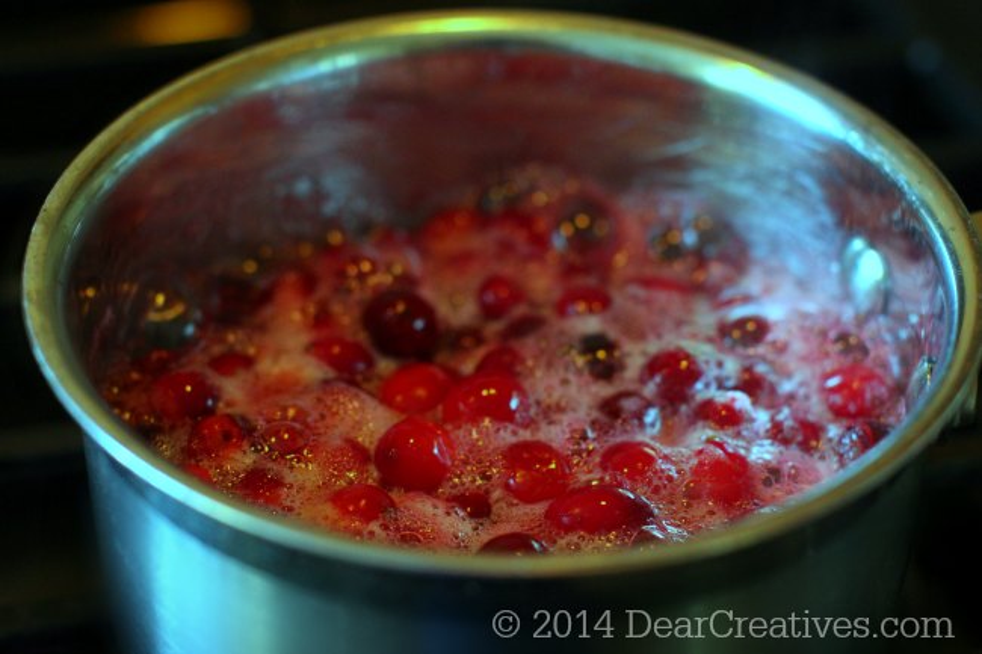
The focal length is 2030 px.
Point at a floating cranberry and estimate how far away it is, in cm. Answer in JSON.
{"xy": [599, 511], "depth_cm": 34.5}
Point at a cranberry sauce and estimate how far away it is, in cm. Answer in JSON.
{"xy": [520, 378], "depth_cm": 40.5}
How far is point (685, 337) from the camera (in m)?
0.418
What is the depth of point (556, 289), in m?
0.439
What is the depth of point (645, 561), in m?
0.293
